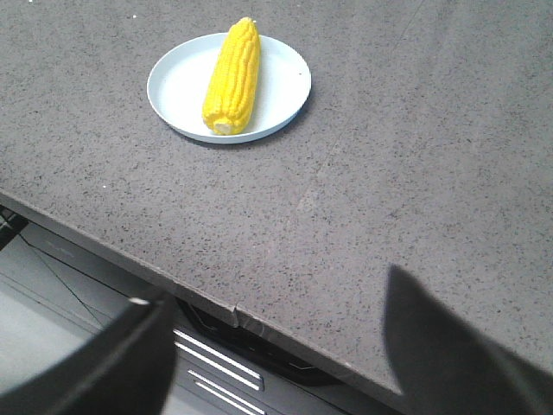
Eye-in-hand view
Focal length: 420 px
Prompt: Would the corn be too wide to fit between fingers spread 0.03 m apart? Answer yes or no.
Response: Yes

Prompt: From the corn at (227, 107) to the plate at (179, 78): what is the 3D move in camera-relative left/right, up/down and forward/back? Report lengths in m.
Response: Left by 0.068 m; up by 0.054 m; forward by 0.089 m

